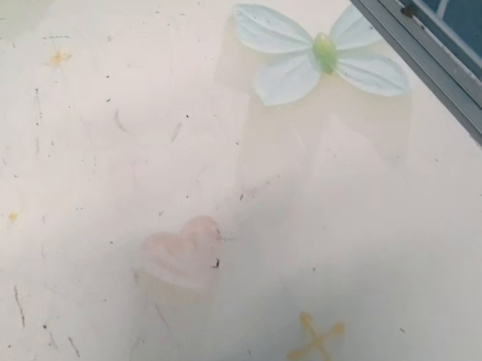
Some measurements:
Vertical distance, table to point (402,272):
0 mm
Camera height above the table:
191 mm
